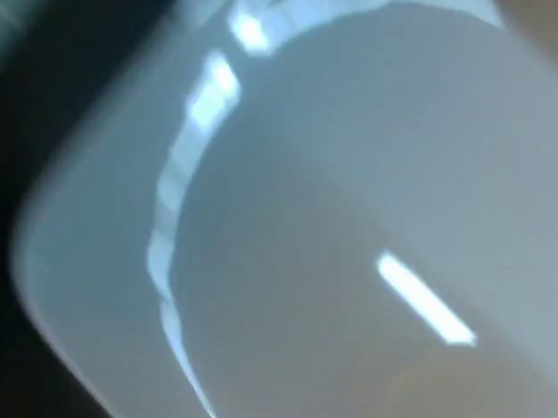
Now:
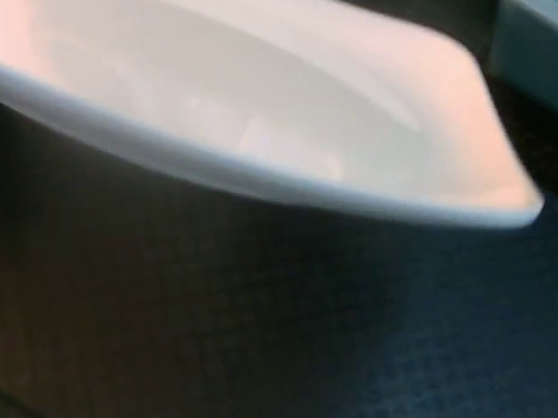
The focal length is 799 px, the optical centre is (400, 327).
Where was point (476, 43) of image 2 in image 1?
out of view
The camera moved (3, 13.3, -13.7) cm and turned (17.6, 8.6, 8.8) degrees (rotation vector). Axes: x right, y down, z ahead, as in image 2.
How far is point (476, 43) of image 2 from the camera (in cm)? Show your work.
Match in image 1: out of view, so can't triangulate
Depth ~ 49.3 cm
